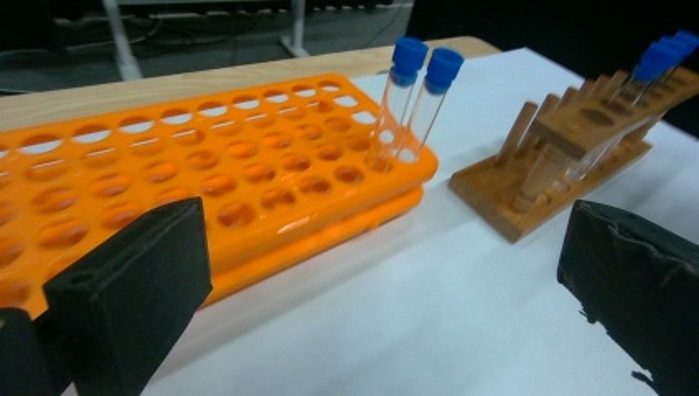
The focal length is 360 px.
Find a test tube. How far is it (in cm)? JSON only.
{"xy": [445, 61], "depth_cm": 17.5}
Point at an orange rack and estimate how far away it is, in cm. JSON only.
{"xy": [258, 147], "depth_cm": 21.0}
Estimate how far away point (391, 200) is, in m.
0.232
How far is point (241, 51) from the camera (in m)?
1.734
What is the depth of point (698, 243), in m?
0.289
